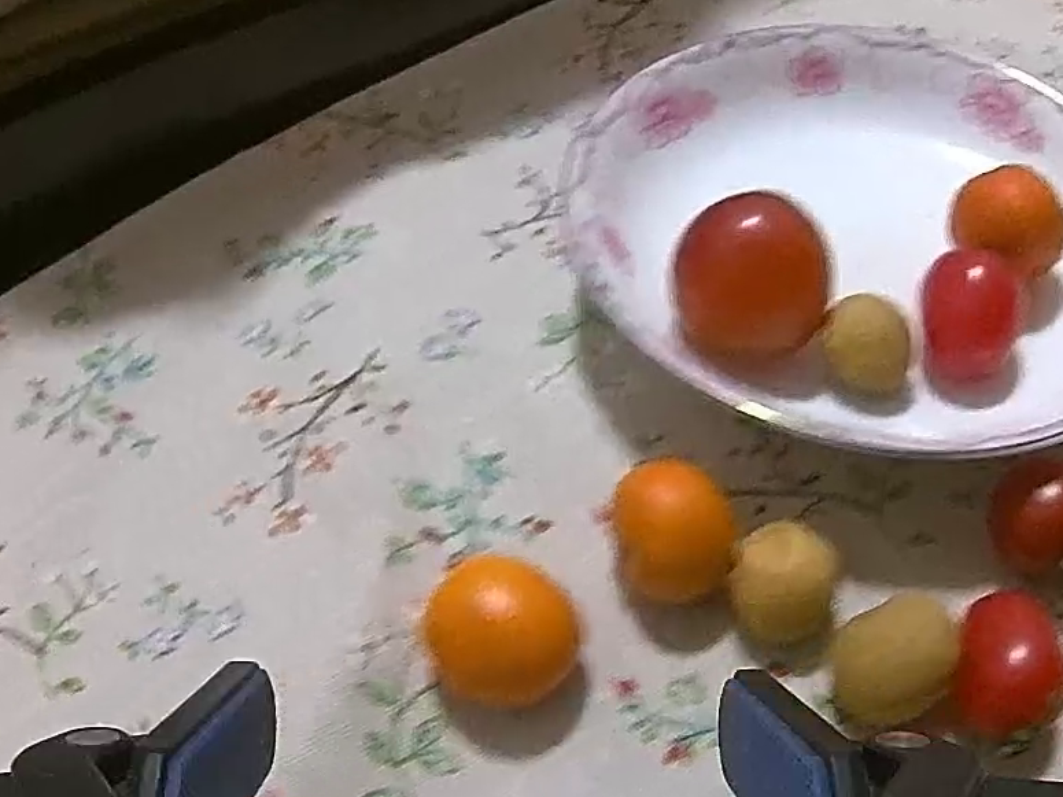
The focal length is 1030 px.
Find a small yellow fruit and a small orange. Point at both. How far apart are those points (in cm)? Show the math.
Small yellow fruit: at (783, 575), depth ≈ 21.6 cm
Small orange: at (502, 630), depth ≈ 20.9 cm
Gap in the image plane ≈ 6.2 cm
Depth gap = 21.6 - 20.9 = 0.7 cm
Total distance = √(gap in the image plane² + depth gap²) = √(6.2² + 0.7²) = 6.2 cm
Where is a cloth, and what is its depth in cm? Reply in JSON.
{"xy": [228, 432], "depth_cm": 27.8}
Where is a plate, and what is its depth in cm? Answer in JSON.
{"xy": [860, 122], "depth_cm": 31.8}
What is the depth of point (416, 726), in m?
0.22
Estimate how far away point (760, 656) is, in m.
0.23
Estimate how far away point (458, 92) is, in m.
0.36
